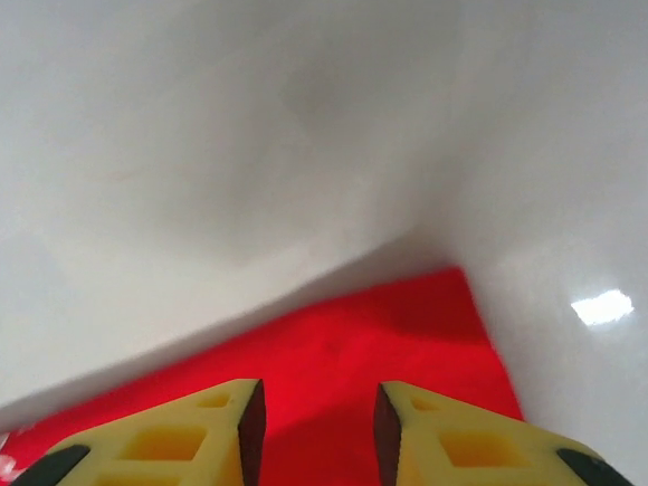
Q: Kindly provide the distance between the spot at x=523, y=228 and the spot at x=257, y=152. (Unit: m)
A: About 0.064 meters.
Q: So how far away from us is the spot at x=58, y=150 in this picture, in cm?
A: It's 10.8 centimeters away.
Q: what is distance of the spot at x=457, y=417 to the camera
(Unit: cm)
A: I'd estimate 7.4 centimeters.
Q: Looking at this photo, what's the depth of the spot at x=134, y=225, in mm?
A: Around 113 millimeters.
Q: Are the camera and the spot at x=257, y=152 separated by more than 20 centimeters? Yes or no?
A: no
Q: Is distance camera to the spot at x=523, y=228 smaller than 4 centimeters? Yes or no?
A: no
